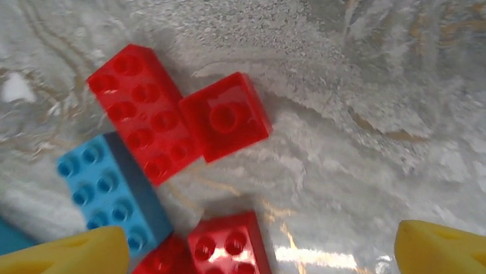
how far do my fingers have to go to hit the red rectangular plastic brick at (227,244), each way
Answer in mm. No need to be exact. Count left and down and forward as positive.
[15, 45, 39]

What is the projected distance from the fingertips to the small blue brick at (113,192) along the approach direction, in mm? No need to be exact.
58

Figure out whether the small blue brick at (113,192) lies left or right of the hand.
left

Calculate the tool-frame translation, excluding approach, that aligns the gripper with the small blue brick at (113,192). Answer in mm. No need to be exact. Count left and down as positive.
[74, 28]

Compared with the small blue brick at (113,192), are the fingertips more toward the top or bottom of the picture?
bottom

